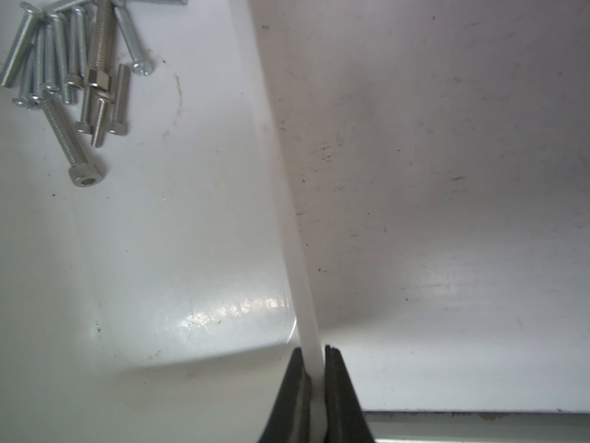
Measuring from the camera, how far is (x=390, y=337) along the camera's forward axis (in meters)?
0.129

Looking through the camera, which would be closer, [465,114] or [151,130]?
[465,114]

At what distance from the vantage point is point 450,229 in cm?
11.6

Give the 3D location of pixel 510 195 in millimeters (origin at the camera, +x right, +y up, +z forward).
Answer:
(99, 11, 108)

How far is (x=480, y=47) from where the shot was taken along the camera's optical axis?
0.340 feet

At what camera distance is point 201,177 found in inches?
5.44

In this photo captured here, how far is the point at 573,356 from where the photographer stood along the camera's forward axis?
0.109 meters

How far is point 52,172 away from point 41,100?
0.038 meters

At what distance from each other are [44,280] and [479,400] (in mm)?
262

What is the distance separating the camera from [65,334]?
0.168m

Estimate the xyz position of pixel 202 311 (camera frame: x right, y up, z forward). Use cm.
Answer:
(-5.2, -4.8, 14.6)

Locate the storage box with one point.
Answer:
[305, 306]

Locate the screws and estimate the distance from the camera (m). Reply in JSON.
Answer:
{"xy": [70, 77], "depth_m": 0.141}

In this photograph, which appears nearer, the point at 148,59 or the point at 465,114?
the point at 465,114

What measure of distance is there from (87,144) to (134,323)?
10.3cm

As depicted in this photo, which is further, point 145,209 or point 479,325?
point 145,209

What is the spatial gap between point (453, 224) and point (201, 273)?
5.31 inches

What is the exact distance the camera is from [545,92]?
10.0 cm

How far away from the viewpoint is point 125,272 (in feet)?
0.509
